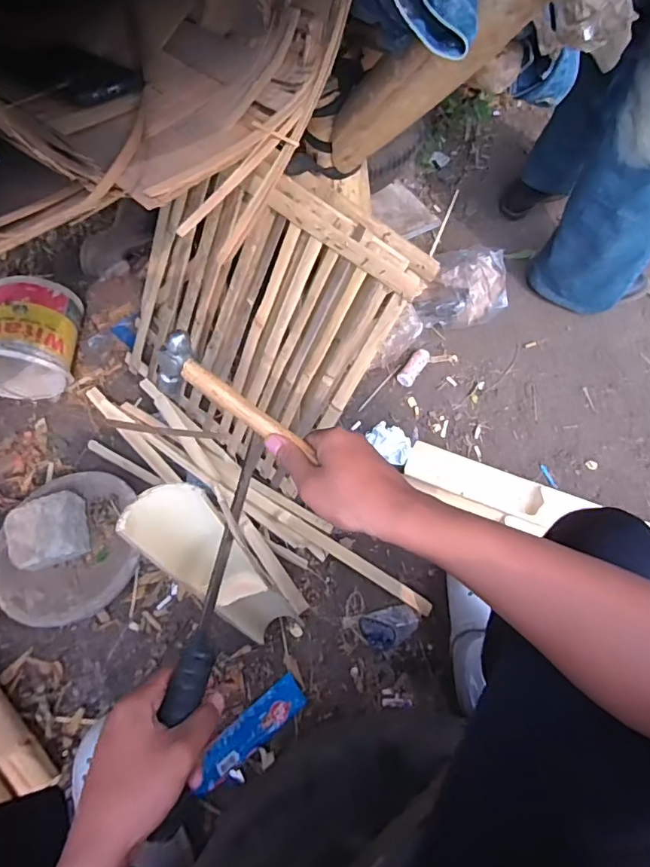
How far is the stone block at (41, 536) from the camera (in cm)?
85.5
